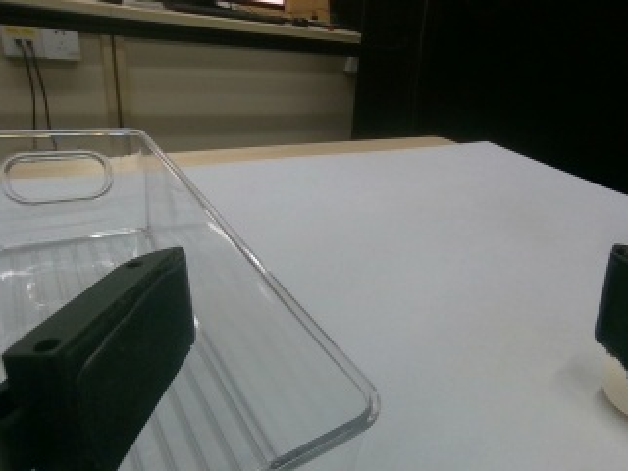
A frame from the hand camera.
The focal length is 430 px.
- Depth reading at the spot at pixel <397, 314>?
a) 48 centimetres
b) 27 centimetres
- b)
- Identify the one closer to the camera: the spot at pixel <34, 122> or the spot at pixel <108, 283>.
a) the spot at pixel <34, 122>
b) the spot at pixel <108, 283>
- b)
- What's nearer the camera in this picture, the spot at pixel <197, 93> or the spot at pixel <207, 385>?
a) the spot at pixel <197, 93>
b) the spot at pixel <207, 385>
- b)
